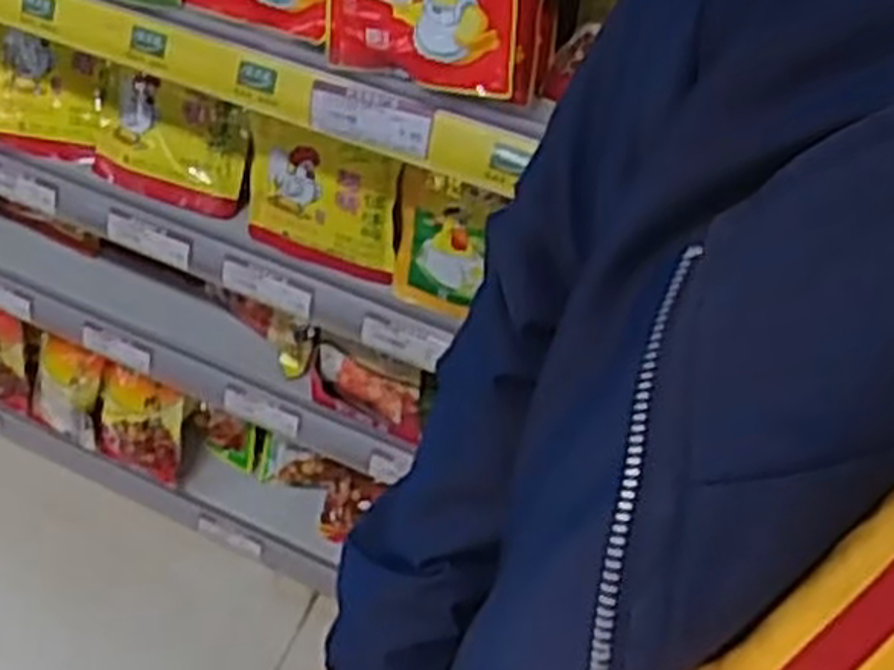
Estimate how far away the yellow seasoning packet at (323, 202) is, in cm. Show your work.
Opposite edges: (254, 119), (387, 286)
Actual size ≈ 19.0 cm
Size in pixels = sqrt((387 - 254)^2 + (286 - 119)^2) = 213 px
Focal length ≈ 1120 px
Distance = focal length * actual size / size in pixels = 1120 * 19.0 / 213 = 99.9 cm
